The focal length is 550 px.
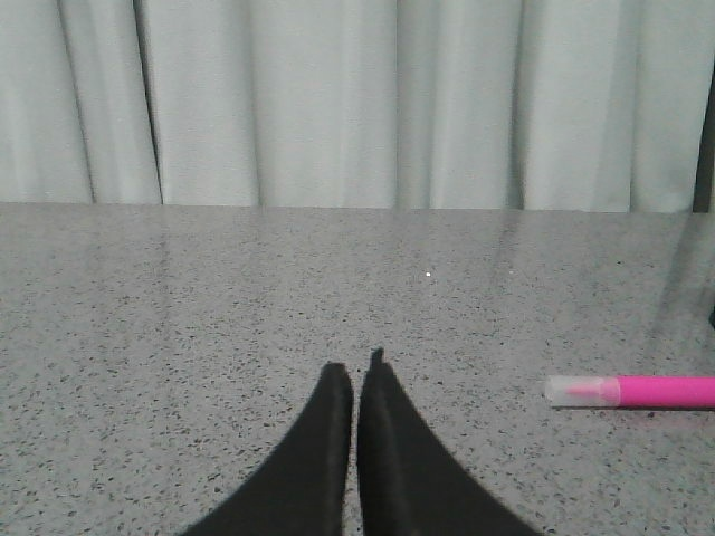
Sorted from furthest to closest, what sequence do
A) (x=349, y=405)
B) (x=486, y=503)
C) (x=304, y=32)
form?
(x=304, y=32) > (x=349, y=405) > (x=486, y=503)

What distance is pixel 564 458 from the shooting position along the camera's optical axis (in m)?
0.25

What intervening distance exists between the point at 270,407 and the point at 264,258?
0.21 meters

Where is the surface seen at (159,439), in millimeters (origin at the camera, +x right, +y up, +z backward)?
(-92, -89, -256)

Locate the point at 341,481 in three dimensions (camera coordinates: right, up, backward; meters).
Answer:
(-0.002, -0.031, -0.072)

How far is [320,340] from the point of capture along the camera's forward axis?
0.34 metres

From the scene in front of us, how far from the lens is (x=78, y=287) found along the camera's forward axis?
1.349 feet

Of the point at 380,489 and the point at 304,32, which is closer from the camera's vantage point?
the point at 380,489

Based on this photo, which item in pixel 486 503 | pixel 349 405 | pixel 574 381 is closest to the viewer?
pixel 486 503

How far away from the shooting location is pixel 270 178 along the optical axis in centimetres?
64.4

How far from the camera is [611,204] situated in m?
0.67

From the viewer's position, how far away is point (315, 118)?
2.003 feet

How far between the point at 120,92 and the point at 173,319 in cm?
31.1

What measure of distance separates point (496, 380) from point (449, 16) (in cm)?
40.4

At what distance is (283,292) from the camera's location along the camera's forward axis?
41.1 cm

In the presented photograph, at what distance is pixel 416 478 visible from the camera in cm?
7.3

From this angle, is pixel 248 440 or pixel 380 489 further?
pixel 248 440

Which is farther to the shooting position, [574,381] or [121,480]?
[574,381]

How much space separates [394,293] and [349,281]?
0.04 metres

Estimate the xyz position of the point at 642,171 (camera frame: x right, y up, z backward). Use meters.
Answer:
(0.355, 0.093, -0.692)

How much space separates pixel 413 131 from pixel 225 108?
0.21m

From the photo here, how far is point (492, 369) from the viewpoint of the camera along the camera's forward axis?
0.32 metres

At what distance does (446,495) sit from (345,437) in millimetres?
20
